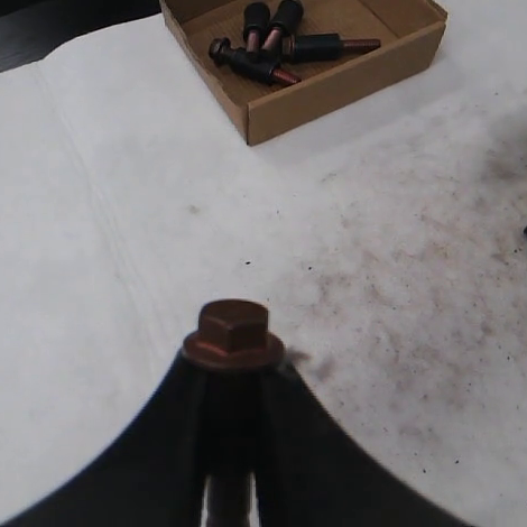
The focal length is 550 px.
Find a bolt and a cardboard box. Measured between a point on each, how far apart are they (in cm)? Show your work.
Bolt: pixel (231, 329), depth ≈ 10.4 cm
Cardboard box: pixel (343, 83), depth ≈ 37.6 cm
Gap across the image ≈ 14.5 cm
Depth gap = 37.6 - 10.4 = 27.2 cm
Total distance = sqrt(gap across the image^2 + depth gap^2) = sqrt(14.5^2 + 27.2^2) = 30.8 cm
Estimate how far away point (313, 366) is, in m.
0.30
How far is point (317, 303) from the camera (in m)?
0.32
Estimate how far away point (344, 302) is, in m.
0.32
